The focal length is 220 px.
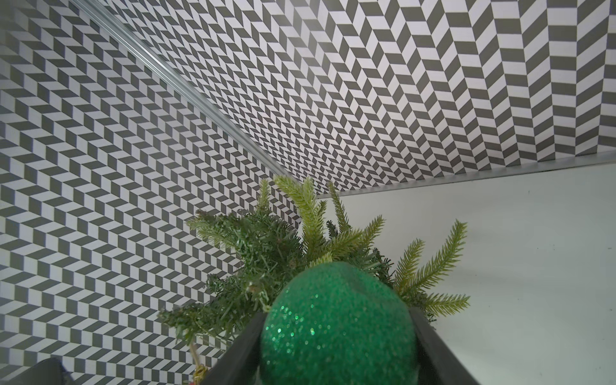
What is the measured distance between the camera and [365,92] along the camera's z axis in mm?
420

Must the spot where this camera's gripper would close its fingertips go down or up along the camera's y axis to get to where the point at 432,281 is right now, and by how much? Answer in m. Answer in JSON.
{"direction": "down", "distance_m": 0.032}

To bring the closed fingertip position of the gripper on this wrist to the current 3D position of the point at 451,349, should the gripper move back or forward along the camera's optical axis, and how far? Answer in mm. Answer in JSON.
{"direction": "forward", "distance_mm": 243}

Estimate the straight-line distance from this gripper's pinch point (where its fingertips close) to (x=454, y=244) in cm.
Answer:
18.1

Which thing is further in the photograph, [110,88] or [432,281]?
[110,88]

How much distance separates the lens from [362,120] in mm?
482

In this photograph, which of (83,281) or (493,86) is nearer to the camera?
(493,86)

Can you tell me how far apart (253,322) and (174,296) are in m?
0.68

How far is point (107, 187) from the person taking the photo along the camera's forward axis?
1.711 ft

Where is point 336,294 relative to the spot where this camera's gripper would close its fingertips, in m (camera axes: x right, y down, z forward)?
(0.001, -0.021, -0.023)

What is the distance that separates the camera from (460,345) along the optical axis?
334 millimetres

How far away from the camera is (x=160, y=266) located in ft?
1.94

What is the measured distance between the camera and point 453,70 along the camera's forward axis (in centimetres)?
32.8

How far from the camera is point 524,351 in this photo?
290 mm

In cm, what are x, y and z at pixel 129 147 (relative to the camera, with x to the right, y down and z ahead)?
(-48.0, -12.1, 54.9)

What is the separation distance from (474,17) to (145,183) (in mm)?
741

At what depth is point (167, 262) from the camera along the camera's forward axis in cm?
60.2

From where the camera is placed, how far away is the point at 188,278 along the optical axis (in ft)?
2.08

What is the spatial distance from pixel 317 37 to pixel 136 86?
0.51 meters

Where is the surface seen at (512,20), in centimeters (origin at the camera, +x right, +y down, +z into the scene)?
(23.5, -20.1, 25.9)

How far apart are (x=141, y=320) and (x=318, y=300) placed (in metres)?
0.73

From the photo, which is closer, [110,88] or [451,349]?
[451,349]

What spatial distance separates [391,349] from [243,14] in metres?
0.51

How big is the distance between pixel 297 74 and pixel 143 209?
1.681ft

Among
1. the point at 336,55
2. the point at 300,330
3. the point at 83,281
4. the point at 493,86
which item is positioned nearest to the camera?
the point at 300,330

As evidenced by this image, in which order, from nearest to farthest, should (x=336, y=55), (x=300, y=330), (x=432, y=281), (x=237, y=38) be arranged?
(x=300, y=330)
(x=432, y=281)
(x=336, y=55)
(x=237, y=38)

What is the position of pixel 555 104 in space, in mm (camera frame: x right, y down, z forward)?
(344, -127, 309)
